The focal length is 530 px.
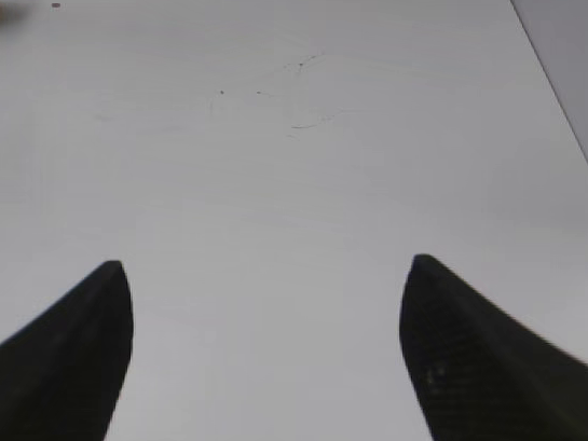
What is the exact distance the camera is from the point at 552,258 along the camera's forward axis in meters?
0.391

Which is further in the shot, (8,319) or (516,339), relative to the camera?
(8,319)

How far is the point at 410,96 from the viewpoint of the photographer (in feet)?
1.580

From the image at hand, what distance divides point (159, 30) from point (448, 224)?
0.330 m

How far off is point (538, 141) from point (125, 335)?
433 millimetres

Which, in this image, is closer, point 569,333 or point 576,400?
point 576,400

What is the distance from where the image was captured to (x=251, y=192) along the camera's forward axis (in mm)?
402

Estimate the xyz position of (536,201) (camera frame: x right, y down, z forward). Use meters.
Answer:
(0.188, -0.016, 0.421)

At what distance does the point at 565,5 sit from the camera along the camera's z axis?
19.22 inches

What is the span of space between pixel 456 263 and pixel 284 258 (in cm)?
12.2

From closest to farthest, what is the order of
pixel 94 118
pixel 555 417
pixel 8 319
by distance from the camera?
1. pixel 555 417
2. pixel 8 319
3. pixel 94 118

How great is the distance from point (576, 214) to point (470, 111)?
0.124m

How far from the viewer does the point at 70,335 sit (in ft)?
0.284

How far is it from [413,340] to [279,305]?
23.8 cm

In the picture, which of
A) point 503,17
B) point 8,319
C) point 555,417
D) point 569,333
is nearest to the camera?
point 555,417

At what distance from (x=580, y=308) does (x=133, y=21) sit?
1.512ft

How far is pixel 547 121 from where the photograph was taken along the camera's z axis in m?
0.476

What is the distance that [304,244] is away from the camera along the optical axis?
0.379m

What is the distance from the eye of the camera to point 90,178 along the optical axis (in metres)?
0.397

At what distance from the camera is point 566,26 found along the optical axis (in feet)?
1.593

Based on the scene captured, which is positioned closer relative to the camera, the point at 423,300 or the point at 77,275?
the point at 423,300

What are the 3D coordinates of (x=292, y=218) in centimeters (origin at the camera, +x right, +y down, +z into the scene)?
(-0.1, -0.2, 39.1)

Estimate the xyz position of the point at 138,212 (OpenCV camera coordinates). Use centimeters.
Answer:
(-11.3, -0.6, 38.2)
